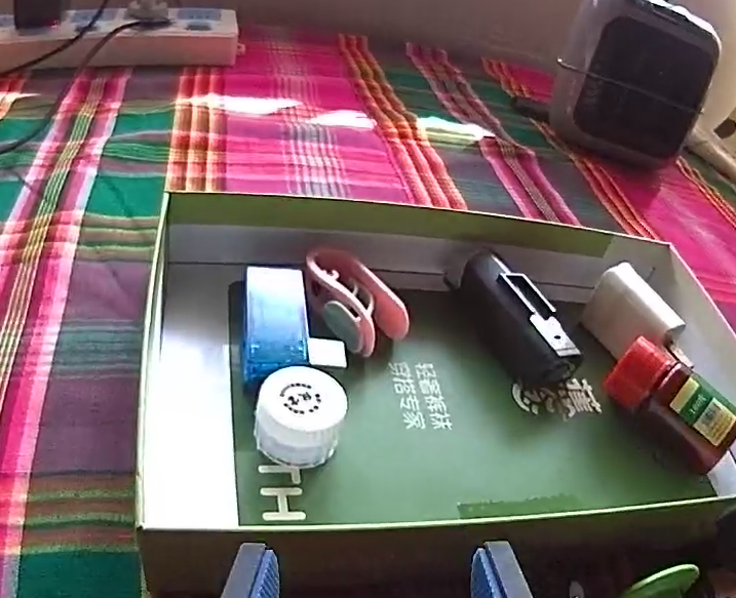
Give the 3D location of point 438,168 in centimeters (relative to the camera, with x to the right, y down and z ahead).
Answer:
(4.2, -7.9, 37.6)

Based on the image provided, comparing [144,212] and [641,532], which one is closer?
[641,532]

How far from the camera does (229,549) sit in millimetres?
140

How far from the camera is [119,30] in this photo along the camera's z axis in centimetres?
39.6

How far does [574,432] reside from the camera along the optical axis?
0.231 m

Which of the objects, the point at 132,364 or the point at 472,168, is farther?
the point at 472,168

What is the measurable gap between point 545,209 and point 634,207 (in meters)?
0.089

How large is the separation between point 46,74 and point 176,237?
251mm

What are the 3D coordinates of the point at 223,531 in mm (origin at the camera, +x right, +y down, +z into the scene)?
(-33, 52, 134)

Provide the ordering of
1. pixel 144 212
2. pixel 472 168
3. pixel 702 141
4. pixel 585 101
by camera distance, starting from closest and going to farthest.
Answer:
pixel 144 212
pixel 472 168
pixel 585 101
pixel 702 141

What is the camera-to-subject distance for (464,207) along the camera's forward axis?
0.344 meters

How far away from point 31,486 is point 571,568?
174 mm

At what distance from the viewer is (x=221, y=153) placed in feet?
1.096

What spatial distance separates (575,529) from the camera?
0.165 meters

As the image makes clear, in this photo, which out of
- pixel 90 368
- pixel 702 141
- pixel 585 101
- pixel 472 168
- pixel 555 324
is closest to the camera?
pixel 90 368

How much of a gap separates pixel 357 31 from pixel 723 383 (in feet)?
1.544

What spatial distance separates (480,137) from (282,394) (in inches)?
11.36

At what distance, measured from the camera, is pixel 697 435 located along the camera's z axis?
214 millimetres

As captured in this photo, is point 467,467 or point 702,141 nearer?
point 467,467

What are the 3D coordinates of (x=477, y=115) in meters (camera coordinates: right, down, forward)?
(0.083, -0.143, 0.467)

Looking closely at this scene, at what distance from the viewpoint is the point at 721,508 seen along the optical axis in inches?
7.06

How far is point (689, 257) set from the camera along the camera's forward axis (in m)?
0.376

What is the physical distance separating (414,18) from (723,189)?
33.0cm
